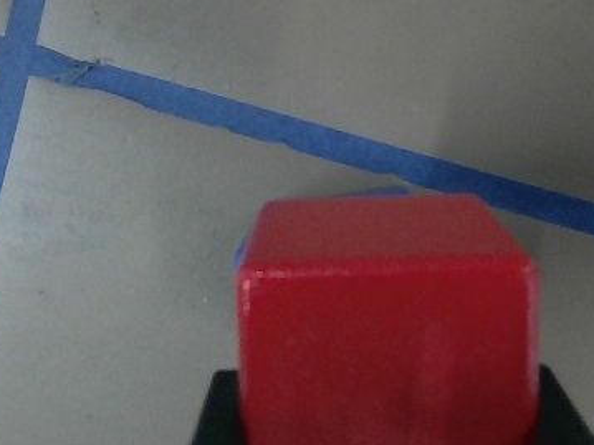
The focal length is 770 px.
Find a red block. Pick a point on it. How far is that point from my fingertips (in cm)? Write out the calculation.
Where the fingertips would meet: at (379, 409), depth ≈ 16.0 cm
Red block: at (391, 376), depth ≈ 12.7 cm
Ahead = object depth − fingertip depth = 12.7 − 16.0 = -3.3 cm
Right of the fingertips ≈ 0.0 cm
Down from the fingertips ≈ -1.7 cm
Distance = √(ahead² + right² + down²) = √((-3.3)² + 0.0² + (-1.7)²) = 3.7 cm
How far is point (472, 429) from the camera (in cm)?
12.8
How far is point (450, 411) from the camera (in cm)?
12.8
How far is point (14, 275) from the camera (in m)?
0.248
